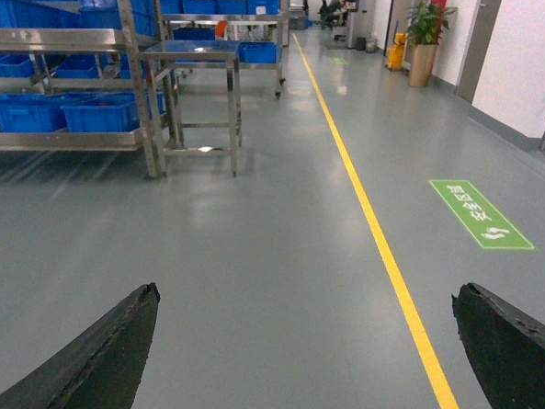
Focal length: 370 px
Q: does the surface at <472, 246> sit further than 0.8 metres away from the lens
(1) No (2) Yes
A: 2
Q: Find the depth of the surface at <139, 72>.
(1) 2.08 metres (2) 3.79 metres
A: 1
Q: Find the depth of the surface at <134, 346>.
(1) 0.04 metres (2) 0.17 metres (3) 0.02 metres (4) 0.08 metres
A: 4
